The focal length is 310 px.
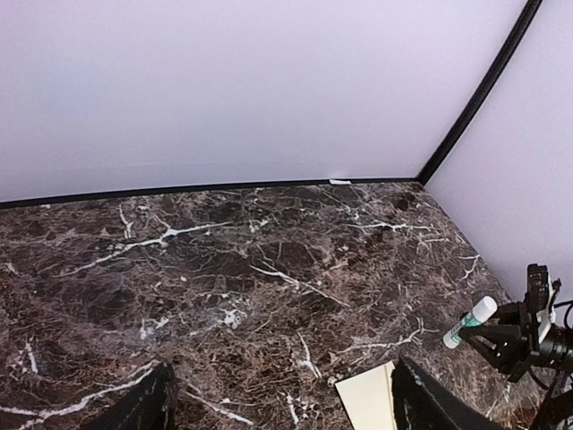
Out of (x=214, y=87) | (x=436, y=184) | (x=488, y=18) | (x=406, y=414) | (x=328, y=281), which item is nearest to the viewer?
(x=406, y=414)

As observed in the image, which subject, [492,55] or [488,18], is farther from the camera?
[492,55]

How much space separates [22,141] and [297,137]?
488 millimetres

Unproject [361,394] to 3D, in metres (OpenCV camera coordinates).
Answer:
(0.112, 0.242, 0.361)

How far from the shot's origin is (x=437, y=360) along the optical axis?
0.44 metres

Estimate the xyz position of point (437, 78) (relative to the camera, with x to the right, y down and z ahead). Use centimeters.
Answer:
(38.0, -33.1, 62.0)

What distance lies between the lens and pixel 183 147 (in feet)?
1.61

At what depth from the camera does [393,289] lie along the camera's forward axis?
526 mm

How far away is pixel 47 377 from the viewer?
244mm

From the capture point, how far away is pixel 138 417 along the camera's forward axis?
0.207 ft

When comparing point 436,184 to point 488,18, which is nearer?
point 488,18

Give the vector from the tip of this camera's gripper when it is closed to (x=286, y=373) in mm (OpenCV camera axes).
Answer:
(8, 146, 267)

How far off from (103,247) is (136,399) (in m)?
0.39

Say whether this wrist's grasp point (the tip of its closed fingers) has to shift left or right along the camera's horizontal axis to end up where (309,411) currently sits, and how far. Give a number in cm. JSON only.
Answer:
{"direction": "right", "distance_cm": 3.5}

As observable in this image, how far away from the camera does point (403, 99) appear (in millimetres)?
631

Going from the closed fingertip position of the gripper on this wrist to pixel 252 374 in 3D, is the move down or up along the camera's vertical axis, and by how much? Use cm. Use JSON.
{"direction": "down", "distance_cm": 14.0}

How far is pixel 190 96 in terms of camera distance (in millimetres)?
428

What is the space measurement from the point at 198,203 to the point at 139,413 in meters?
0.47

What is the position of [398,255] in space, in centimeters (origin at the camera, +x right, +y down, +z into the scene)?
(24.7, 8.1, 59.9)

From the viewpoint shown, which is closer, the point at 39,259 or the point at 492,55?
the point at 39,259

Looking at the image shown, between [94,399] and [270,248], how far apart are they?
0.34 metres

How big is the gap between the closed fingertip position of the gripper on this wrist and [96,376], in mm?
303

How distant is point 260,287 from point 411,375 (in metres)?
0.37

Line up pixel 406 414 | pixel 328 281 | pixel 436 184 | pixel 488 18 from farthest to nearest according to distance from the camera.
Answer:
pixel 436 184 > pixel 488 18 > pixel 328 281 > pixel 406 414

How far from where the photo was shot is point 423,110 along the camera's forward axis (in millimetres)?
693

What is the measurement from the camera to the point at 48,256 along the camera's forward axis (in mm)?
343

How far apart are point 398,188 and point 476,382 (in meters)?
0.54
